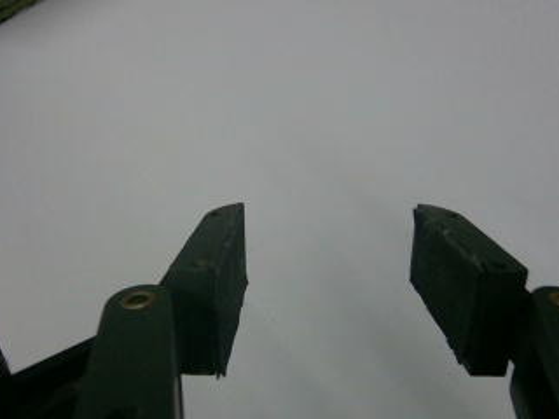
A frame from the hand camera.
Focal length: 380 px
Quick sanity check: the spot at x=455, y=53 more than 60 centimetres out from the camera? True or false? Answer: false
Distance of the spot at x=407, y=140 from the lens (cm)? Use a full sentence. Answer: The distance from the camera to the spot at x=407, y=140 is 24.1 centimetres.
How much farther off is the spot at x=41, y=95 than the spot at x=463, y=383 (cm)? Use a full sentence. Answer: Behind the spot at x=463, y=383, at a greater camera distance, sits the spot at x=41, y=95, by 14.5 centimetres.
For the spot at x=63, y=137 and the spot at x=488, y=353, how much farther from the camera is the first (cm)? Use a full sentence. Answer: In this image, the spot at x=63, y=137 is behind the spot at x=488, y=353 by roughly 21.6 centimetres.
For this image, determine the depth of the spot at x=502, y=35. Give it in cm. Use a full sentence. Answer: Seen from the camera, the spot at x=502, y=35 lies at a depth of 27.3 centimetres.
